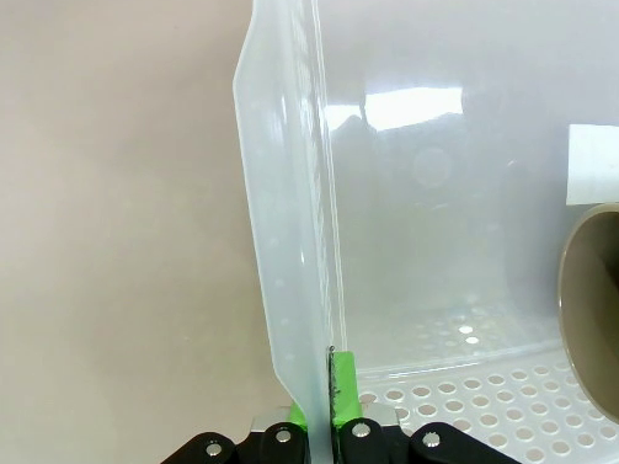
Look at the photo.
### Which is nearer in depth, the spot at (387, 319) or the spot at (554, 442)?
The spot at (554, 442), I think.

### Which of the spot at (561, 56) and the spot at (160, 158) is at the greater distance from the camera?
The spot at (160, 158), by depth.

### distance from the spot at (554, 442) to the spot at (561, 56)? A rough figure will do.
Approximately 15 centimeters.

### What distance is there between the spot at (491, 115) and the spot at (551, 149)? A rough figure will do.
The distance is about 3 centimeters.

